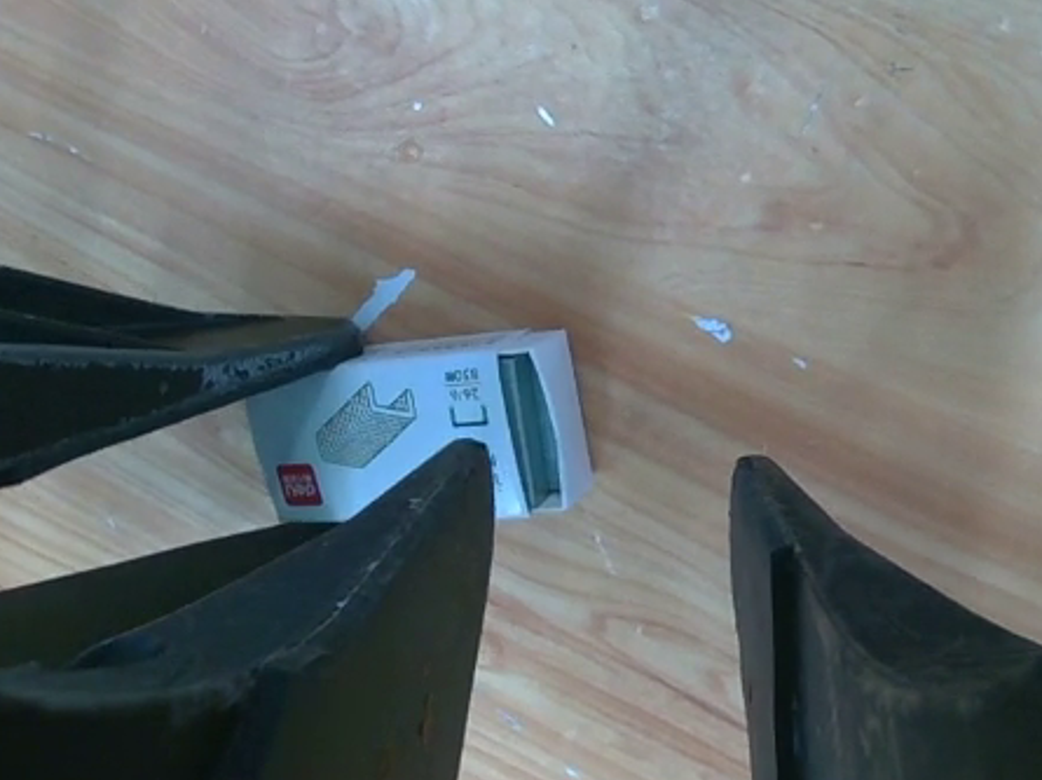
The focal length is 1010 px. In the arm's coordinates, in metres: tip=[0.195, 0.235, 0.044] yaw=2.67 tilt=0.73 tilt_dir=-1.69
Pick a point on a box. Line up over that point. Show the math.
Box: at (350, 422)
Going straight down, the gripper lands at: (668, 413)
Error right in the image ≈ -0.054 m
Error up in the image ≈ 0.000 m
Image right, in the arm's axes = (cos(yaw), sin(yaw)) = (cos(2.67), sin(2.67)) = (-0.891, 0.454)
Image up, in the arm's axes = (-sin(yaw), cos(yaw)) = (-0.454, -0.891)
Move = error right · image right + error up · image up = -0.054 · (-0.891, 0.454) + 0.000 · (-0.454, -0.891) = (0.048, -0.025) m
New position = tip + move = (0.195, 0.235) + (0.048, -0.025) = (0.243, 0.210) m
Distance to move = √(0.048² + (-0.025)²) = 0.054 m
Lined up before the move (within 0.02 m)? 0.054 ≥ 0.02, so no
